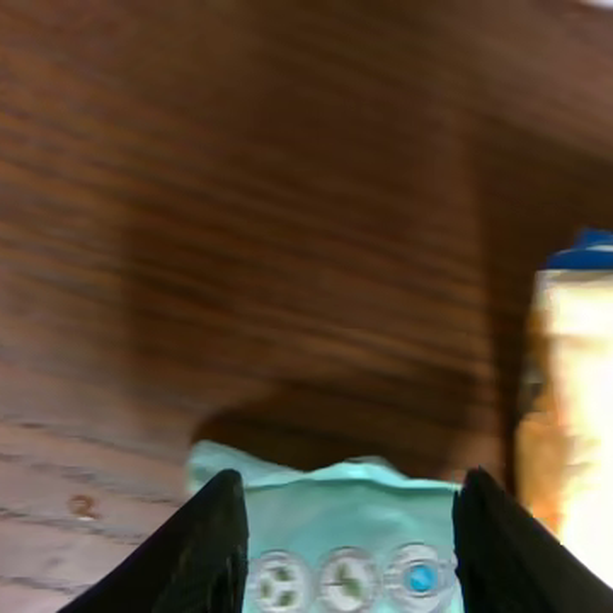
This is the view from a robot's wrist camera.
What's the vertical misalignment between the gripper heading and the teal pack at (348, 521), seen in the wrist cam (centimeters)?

2.6 cm down

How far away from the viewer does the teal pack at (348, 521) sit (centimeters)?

12.4 cm

